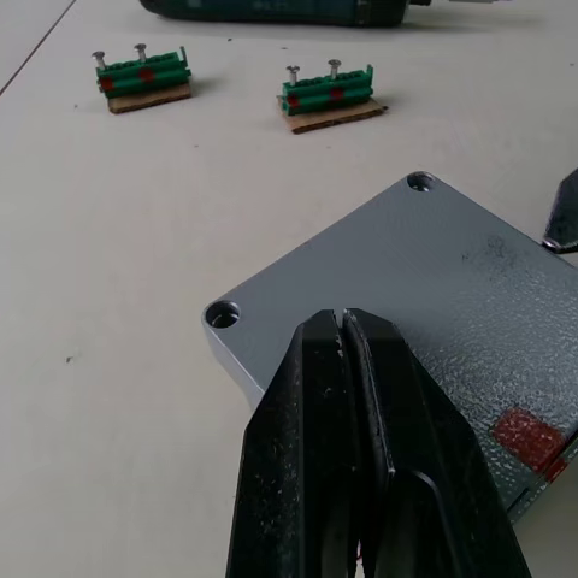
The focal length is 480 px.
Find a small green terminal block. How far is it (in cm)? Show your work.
Position in the image: (341, 89)
Edges: (284, 92), (371, 79)
Size in pixels = √((371 − 284)² + (92 − 79)²) = 88 px
Actual size ≈ 4.4 cm
Depth = focal length × actual size ÷ size in pixels = 480 × 4.4 ÷ 88 = 24.0 cm
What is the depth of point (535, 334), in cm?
10.8
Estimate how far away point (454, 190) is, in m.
0.132
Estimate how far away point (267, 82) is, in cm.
25.7
